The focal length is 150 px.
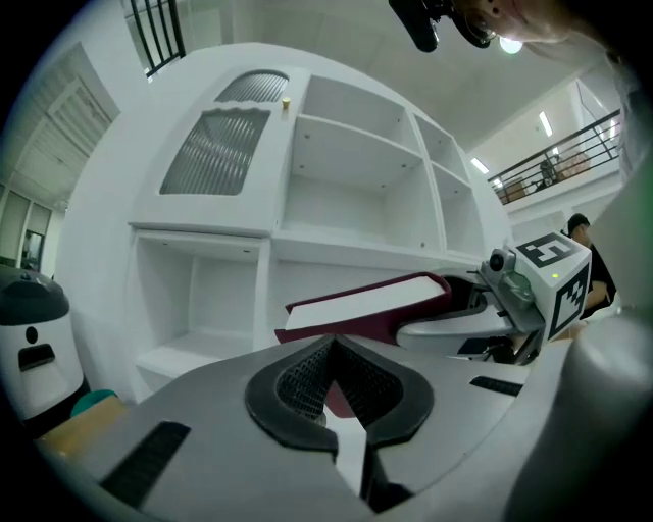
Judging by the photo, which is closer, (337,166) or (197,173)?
(197,173)

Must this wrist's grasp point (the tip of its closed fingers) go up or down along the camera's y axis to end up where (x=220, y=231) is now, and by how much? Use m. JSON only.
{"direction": "up", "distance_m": 0.100}

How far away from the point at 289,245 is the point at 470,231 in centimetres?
66.4

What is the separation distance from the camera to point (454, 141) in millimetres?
506

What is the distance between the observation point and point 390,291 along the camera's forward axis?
0.14 m

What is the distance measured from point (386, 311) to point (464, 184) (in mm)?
673

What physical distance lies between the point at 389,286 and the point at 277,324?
0.40 meters

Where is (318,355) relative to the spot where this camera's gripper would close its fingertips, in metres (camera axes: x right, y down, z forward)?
(-0.015, 0.005, -0.025)

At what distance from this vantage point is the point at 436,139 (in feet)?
1.76

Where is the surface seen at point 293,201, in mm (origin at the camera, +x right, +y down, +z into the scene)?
(-126, -205, 508)

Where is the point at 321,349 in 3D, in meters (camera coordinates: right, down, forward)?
(-0.005, 0.057, 0.090)

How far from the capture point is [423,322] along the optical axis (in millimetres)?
106

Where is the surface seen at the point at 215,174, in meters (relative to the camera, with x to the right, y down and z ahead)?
(-0.207, -0.156, 0.222)

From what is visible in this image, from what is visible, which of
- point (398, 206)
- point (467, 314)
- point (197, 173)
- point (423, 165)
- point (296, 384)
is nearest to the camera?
point (296, 384)

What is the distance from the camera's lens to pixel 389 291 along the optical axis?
0.453 ft

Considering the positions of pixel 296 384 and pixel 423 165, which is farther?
pixel 423 165

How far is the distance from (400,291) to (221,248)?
305 mm

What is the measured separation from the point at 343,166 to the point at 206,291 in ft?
1.96

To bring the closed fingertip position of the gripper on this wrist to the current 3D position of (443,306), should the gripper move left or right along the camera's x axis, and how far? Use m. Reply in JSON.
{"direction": "right", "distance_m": 0.087}

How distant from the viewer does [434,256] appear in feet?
1.08

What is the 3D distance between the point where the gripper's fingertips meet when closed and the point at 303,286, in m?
0.38

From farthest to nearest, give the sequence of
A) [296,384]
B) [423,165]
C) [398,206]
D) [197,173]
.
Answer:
[398,206] → [423,165] → [197,173] → [296,384]

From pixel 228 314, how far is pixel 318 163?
56.2 centimetres

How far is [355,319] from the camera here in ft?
0.39

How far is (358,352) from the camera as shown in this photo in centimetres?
8.1

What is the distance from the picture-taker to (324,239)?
26.5cm

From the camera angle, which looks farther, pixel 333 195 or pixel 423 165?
pixel 333 195
